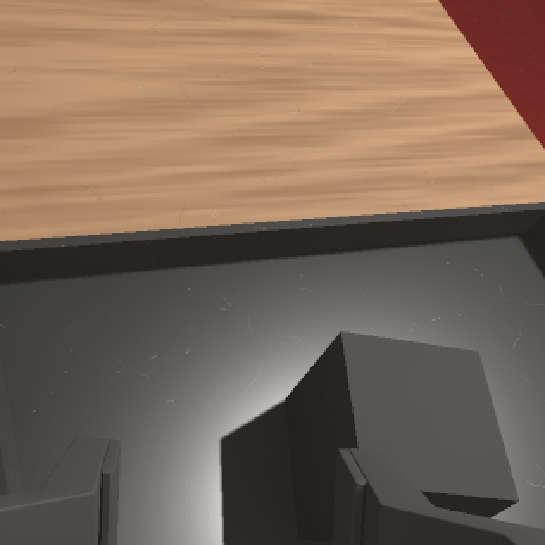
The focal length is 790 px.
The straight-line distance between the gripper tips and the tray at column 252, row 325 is 121 mm.
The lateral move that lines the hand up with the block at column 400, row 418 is 48 mm right.
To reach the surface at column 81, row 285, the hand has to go left.
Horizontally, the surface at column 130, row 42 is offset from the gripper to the left.
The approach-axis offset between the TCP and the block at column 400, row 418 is 61 mm.
